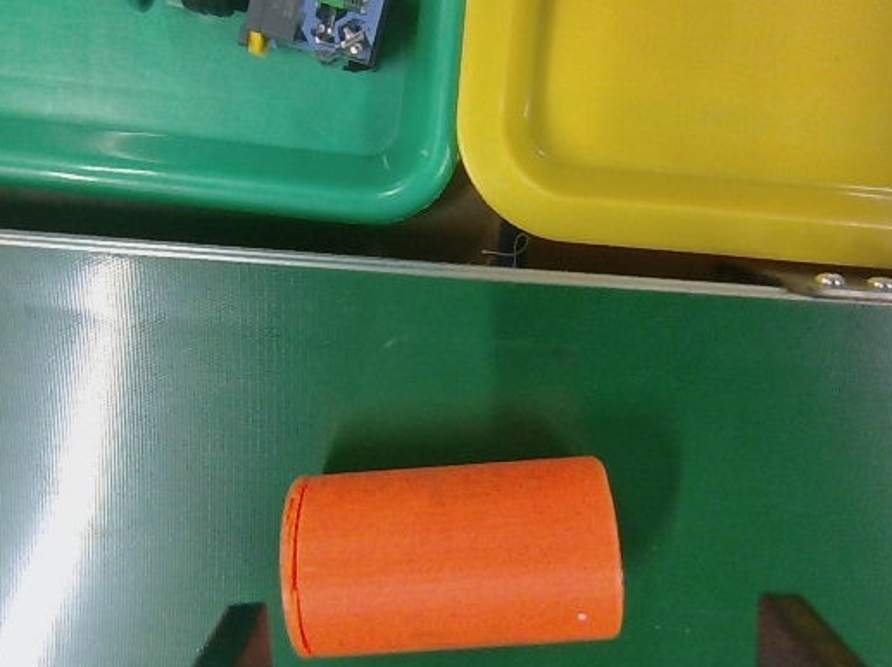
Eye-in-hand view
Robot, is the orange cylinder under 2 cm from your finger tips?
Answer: no
